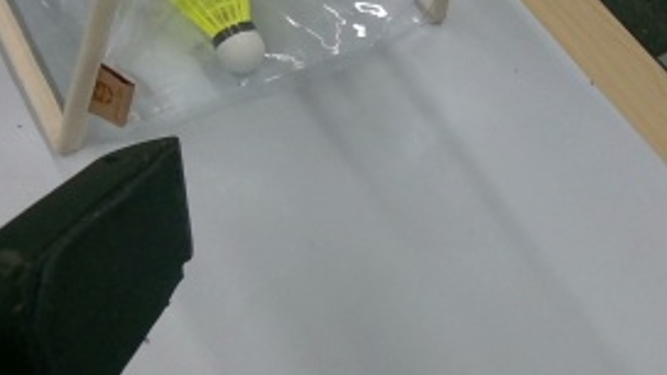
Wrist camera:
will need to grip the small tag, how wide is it Approx. 1.9cm.
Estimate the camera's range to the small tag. Approx. 24.8cm.
